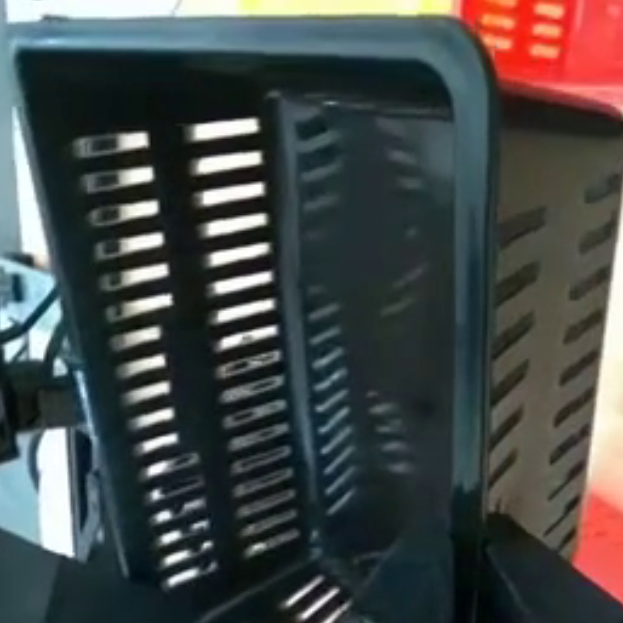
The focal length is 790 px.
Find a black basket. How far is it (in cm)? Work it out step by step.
Location: (333, 212)
Edge pixels: (78, 358), (597, 358)
Span in pixels = 597 - 78 = 519 px
Actual span: about 10.8 cm
Depth = focal length * actual span / span in pixels = 790 * 10.8 / 519 = 16.4 cm
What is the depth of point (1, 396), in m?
0.555
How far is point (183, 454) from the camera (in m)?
0.191
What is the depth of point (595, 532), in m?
0.326
